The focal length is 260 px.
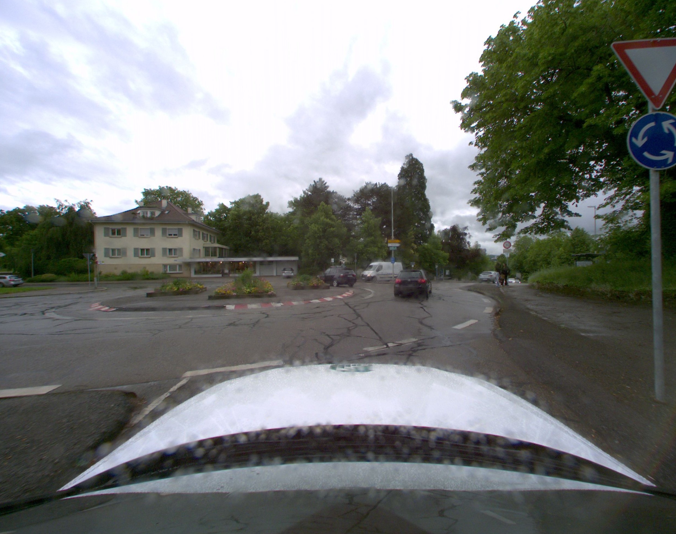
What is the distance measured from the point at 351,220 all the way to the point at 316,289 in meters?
35.8

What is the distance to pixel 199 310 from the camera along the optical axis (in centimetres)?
1032

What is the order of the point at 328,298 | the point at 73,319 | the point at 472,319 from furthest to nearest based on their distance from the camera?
1. the point at 328,298
2. the point at 73,319
3. the point at 472,319

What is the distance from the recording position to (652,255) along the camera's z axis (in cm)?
1074

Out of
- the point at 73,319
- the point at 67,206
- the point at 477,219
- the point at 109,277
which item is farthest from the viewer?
the point at 67,206

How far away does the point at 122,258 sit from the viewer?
140 feet

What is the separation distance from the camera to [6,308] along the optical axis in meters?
13.5

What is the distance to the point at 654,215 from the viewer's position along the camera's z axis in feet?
36.6

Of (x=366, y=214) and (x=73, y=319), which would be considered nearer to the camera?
(x=73, y=319)

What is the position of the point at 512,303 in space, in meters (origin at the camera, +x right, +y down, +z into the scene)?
(6.65, 1.38, 9.83)

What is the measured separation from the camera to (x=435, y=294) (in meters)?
14.9

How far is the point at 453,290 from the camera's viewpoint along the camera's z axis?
16.8 m

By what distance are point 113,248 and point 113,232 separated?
250cm

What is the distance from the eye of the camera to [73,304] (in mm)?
13904

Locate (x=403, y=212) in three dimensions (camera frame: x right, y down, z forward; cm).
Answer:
(1167, -952, 4599)

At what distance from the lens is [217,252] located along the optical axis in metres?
50.1

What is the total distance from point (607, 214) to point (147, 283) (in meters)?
47.0

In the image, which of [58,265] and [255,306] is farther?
[58,265]

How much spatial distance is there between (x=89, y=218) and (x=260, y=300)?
49.4 metres

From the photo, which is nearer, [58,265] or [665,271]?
[665,271]

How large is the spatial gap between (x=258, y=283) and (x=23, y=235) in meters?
96.8

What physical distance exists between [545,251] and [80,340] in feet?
310

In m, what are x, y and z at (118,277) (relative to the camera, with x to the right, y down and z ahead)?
(-32.01, 1.54, 40.06)
